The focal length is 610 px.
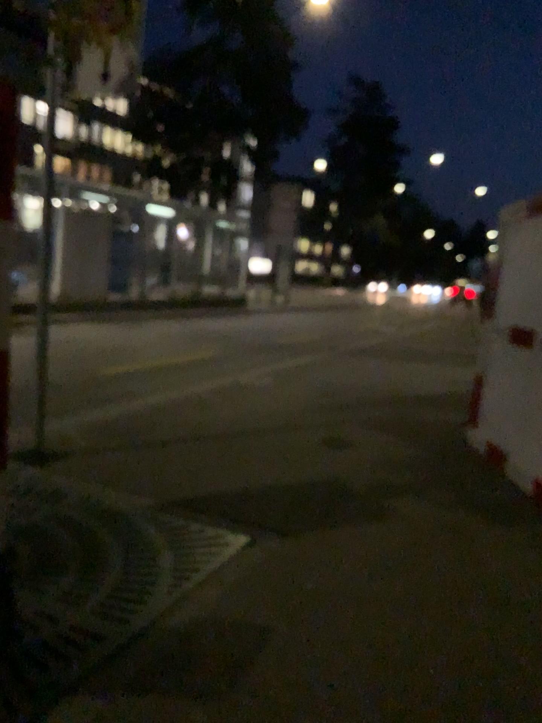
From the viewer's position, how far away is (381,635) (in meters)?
2.40

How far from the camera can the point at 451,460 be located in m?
4.93

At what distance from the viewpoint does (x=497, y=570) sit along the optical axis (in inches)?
120

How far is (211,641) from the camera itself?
227cm

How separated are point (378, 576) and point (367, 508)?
2.80ft

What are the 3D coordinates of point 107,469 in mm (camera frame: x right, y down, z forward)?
(-1057, 749, 3996)

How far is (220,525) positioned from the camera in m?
3.32

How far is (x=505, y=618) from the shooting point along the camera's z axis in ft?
8.57

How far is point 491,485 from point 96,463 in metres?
2.76

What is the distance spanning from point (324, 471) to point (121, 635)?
231 cm

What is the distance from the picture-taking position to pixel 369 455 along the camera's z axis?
4.93 meters

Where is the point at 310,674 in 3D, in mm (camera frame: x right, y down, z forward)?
(141, 1113, 2129)

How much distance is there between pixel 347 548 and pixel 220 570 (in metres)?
0.71

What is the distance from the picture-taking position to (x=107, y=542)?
301cm

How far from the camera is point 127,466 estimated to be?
4.09 metres

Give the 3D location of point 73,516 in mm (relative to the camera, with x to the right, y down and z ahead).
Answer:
(-1027, 853, 3211)
